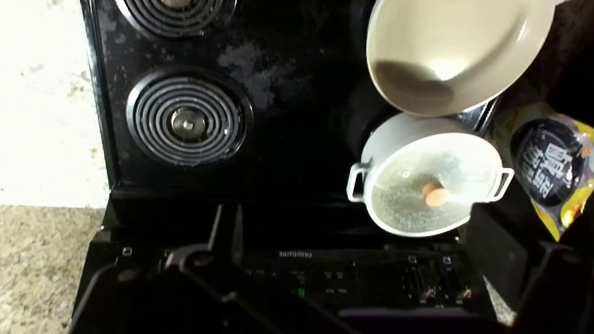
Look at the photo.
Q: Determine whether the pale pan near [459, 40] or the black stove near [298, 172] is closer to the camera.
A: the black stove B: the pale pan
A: B: the pale pan
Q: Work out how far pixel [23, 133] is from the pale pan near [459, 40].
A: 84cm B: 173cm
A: A: 84cm
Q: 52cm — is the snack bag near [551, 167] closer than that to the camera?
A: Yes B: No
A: B: No
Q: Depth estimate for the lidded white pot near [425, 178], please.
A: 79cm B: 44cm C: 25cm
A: A: 79cm
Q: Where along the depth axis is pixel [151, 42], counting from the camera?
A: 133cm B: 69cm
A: B: 69cm
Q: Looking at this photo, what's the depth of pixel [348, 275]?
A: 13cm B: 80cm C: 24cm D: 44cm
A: B: 80cm
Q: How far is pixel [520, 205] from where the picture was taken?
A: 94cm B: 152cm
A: A: 94cm
